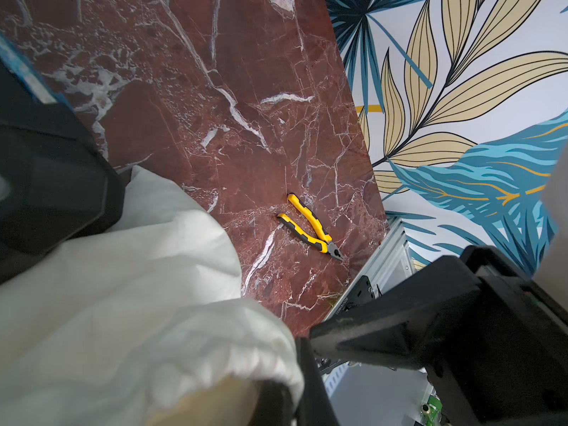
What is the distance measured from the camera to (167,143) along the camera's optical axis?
11.69 inches

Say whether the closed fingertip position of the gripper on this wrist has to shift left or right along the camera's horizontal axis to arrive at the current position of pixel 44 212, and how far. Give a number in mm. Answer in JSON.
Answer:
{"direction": "left", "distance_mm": 103}

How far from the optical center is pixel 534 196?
43.8cm

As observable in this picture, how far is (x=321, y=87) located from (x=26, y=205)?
1.554 ft

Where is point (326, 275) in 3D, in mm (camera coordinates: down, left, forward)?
(117, -86, 475)

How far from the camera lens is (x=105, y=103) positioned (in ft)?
0.852

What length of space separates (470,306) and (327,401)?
9.0 centimetres

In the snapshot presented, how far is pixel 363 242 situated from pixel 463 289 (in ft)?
1.531

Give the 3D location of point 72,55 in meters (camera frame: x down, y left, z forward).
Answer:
(-0.147, 0.210, 0.244)

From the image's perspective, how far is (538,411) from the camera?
0.082m

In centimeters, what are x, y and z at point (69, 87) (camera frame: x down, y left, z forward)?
(-11.6, 21.1, 24.3)

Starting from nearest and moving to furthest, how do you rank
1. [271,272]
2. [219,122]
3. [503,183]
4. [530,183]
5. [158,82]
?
[158,82]
[219,122]
[271,272]
[530,183]
[503,183]

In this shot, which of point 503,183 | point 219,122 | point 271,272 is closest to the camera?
point 219,122

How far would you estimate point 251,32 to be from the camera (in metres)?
0.373

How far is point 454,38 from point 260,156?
1.314ft

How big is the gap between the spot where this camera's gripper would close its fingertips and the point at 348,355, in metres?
0.038

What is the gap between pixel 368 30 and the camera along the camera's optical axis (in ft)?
1.651

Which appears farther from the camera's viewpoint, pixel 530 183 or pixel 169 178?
pixel 530 183

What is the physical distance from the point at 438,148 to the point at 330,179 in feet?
0.847

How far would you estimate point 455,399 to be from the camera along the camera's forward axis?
0.116 metres

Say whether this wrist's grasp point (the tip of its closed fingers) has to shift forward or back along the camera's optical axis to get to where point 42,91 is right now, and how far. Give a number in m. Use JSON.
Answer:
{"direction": "forward", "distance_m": 0.025}

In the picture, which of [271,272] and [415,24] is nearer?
[271,272]

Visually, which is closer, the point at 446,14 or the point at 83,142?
the point at 83,142

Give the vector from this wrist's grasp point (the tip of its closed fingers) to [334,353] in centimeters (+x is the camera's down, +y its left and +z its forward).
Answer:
(1.2, -2.1, 1.6)

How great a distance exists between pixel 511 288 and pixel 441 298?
0.030 metres

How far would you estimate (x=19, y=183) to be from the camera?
0.315 feet

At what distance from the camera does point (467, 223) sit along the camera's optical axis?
54.7 centimetres
